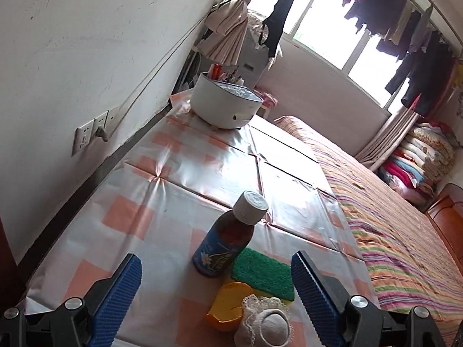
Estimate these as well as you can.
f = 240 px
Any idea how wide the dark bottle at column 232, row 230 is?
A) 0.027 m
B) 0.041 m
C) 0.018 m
B)
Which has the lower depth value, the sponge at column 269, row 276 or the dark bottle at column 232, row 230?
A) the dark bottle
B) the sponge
A)
